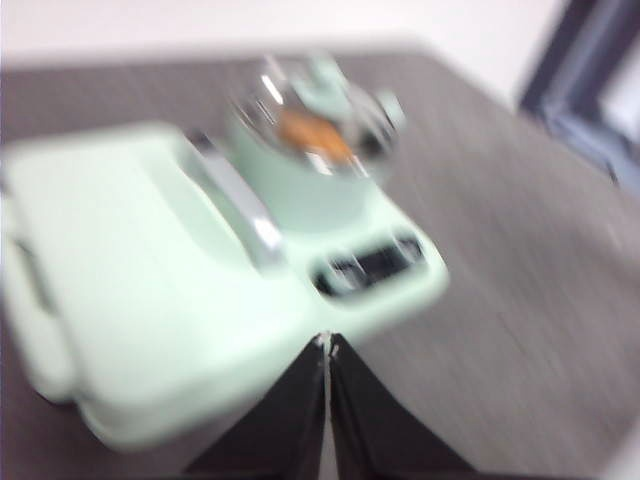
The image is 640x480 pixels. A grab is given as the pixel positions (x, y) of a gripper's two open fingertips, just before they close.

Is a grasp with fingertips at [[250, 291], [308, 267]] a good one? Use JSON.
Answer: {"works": false, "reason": "misses"}

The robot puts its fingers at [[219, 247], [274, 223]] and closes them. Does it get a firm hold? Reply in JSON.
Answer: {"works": true}

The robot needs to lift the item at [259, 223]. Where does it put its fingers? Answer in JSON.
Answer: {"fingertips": [[183, 208], [283, 225]]}

